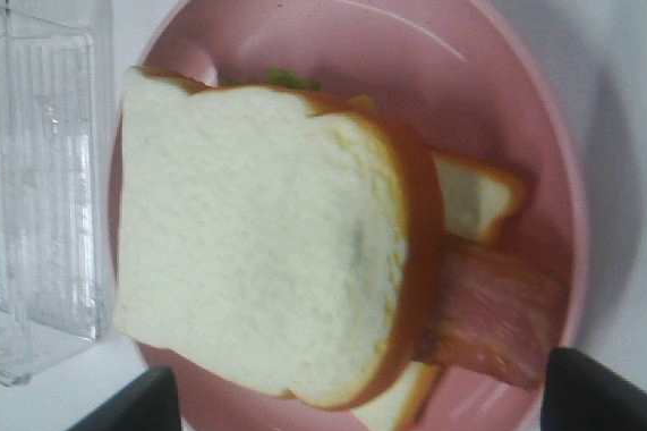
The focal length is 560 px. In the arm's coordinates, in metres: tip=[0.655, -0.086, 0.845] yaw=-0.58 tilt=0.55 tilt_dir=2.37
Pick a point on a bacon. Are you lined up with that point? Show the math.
Bacon: pixel (497, 318)
Spot straight below the gripper: (458, 303)
Offset right in the picture ≈ 0.012 m
Offset up in the picture ≈ -0.003 m
Picture right, in the arm's axes = (cos(yaw), sin(yaw)) = (cos(-0.58), sin(-0.58)) = (0.836, -0.548)
Picture up, in the arm's axes = (-sin(yaw), cos(yaw)) = (0.548, 0.836)
Move = offset right × picture right + offset up × picture up = 0.012 × (0.836, -0.548) + (-0.003) × (0.548, 0.836) = (0.008, -0.009) m
New position = tip + move = (0.655, -0.086) + (0.008, -0.009) = (0.663, -0.095) m
Length of the move = √(0.008² + (-0.009)²) = 0.012 m
Lined up (within 0.02 m)? 0.012 < 0.02, so yes
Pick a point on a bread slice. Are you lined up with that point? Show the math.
Bread slice: pixel (280, 226)
Spot straight below the gripper: (458, 303)
Offset right in the picture ≈ -0.051 m
Offset up in the picture ≈ 0.023 m
Picture right, in the arm's axes = (cos(yaw), sin(yaw)) = (cos(-0.58), sin(-0.58)) = (0.836, -0.548)
Picture up, in the arm's axes = (-sin(yaw), cos(yaw)) = (0.548, 0.836)
Move = offset right × picture right + offset up × picture up = -0.051 × (0.836, -0.548) + 0.023 × (0.548, 0.836) = (-0.030, 0.047) m
New position = tip + move = (0.655, -0.086) + (-0.030, 0.047) = (0.625, -0.039) m
Length of the move = √((-0.030)² + 0.047²) = 0.056 m
Lined up (within 0.02 m)? 0.056 ≥ 0.02, so no
